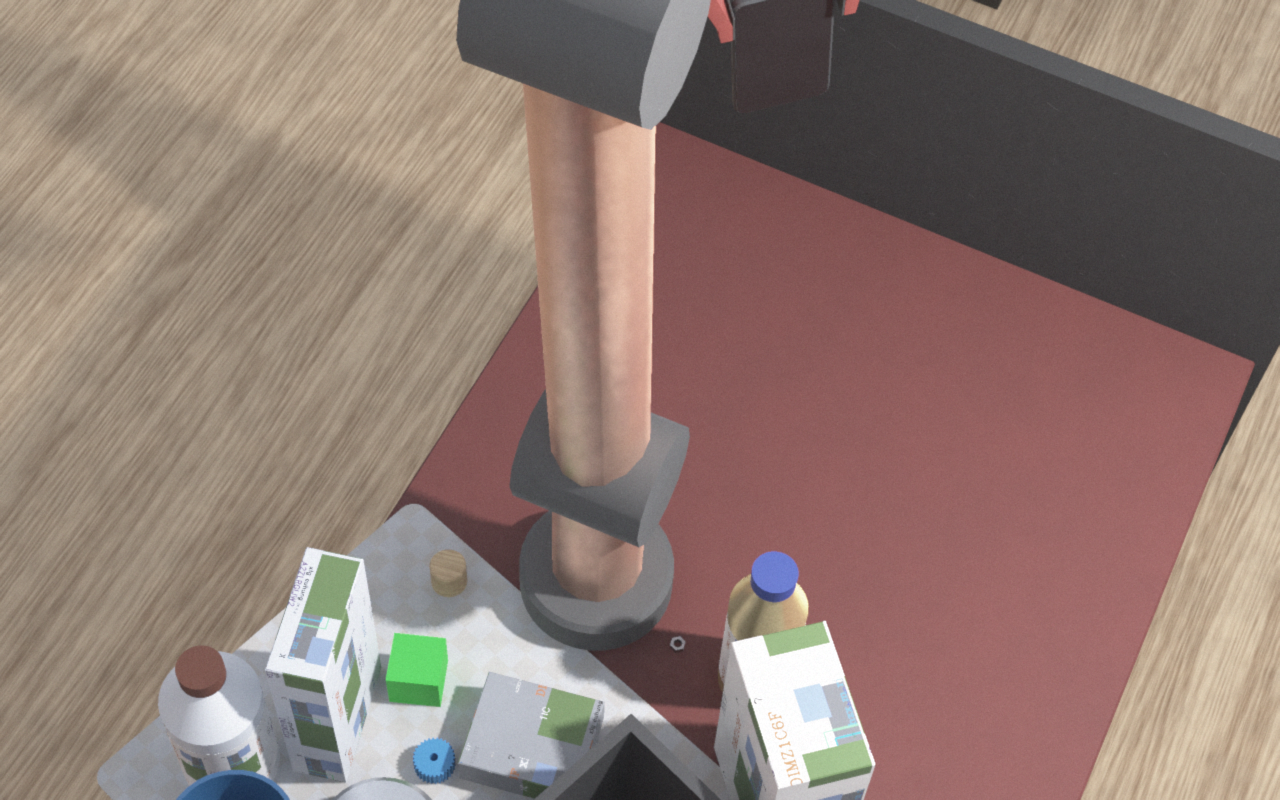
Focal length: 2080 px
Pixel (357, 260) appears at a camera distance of two hundred sixty-seven centimetres.
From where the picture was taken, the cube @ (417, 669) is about one hundred forty-two centimetres away.
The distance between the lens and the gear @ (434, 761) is one hundred forty-one centimetres.
